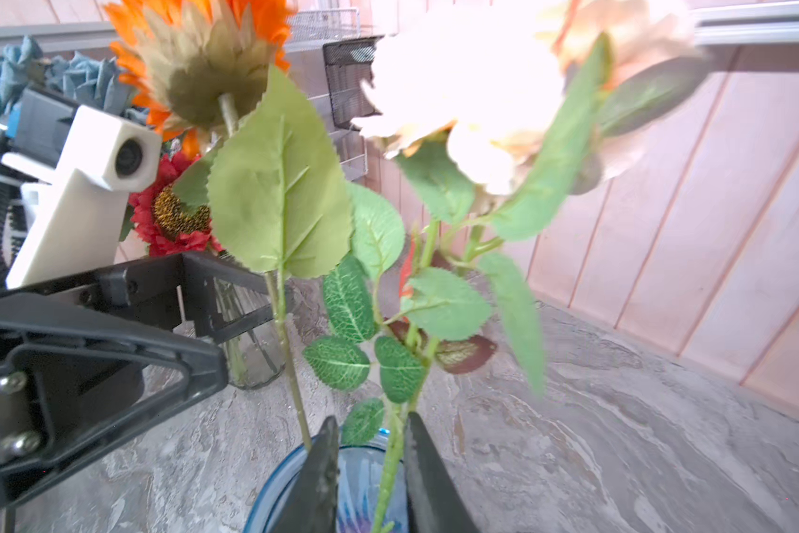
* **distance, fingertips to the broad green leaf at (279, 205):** 84 mm.
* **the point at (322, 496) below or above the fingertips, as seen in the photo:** Below.
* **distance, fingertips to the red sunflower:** 255 mm.
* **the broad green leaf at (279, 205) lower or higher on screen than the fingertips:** Higher.
